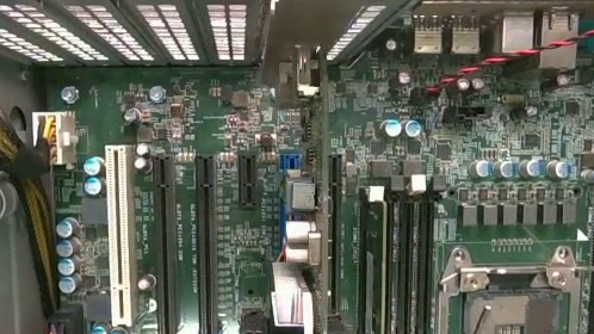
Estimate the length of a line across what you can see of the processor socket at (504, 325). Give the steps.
Real size ~ 7.7 cm
Endpoints: (437, 323), (578, 329)
Apparent size = sqrt((578 - 437)**2 + (329 - 323)**2) = 141 px
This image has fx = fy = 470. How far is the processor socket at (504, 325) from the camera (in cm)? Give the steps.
Depth = focal length * real size / apparent size = 470 * 7.7 / 141 = 25.7 cm
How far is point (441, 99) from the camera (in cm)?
23.4
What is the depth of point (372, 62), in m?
0.231
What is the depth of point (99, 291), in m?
0.233
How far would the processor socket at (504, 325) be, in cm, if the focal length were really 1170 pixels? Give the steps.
Depth = focal length * real size / apparent size = 1170 * 7.7 / 141 = 63.9 cm
